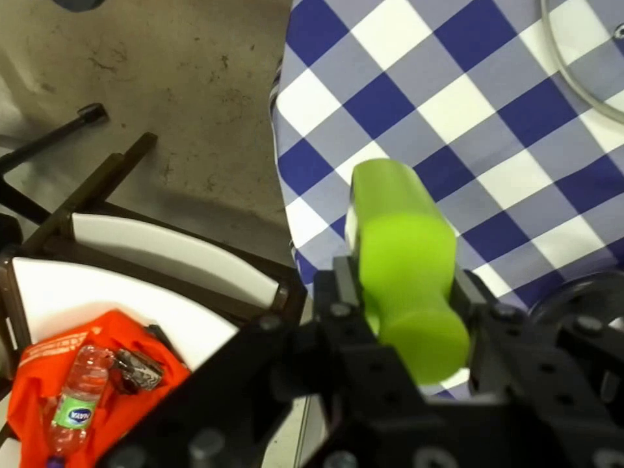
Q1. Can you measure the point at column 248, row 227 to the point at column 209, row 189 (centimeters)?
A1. About 15 cm, straight-line.

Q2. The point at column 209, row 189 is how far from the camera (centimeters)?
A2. That's 129 cm.

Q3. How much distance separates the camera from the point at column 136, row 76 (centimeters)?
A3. It's roughly 116 cm from the lens.

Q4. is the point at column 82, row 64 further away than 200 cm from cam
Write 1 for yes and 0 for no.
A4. 0

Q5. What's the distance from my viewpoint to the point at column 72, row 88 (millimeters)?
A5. I'd estimate 1211 mm.

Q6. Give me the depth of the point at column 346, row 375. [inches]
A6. The depth is 4 in.

